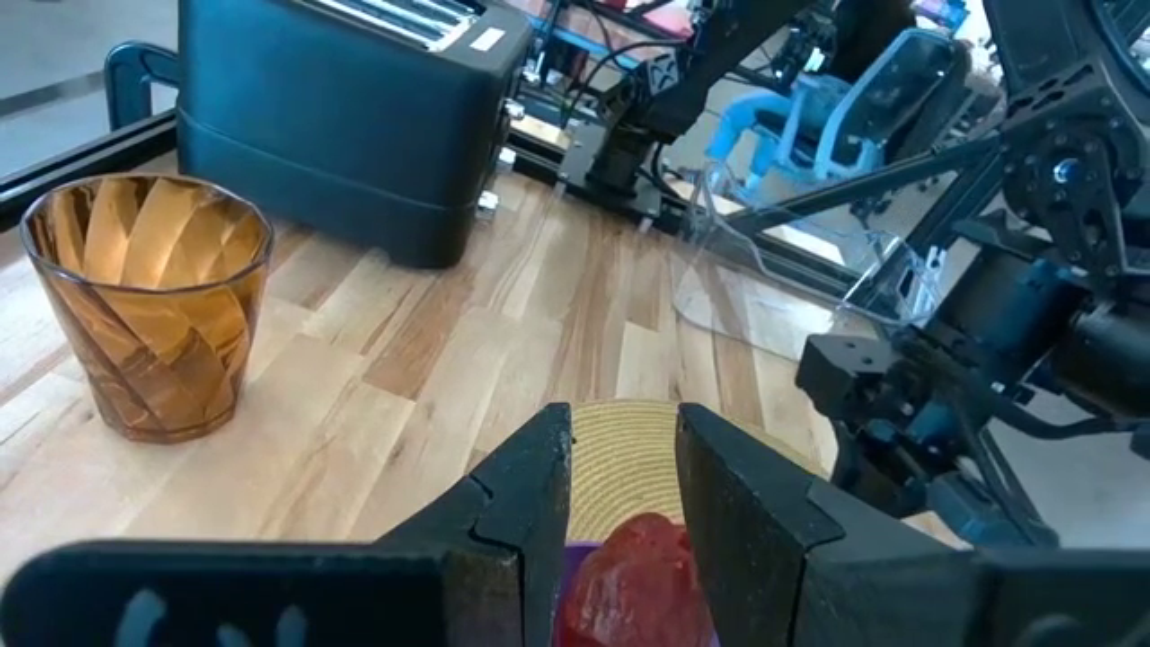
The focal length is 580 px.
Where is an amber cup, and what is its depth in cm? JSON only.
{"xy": [146, 243], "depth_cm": 29.2}
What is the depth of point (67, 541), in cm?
25.8
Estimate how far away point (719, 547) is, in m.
0.083
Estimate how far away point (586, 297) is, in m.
0.548
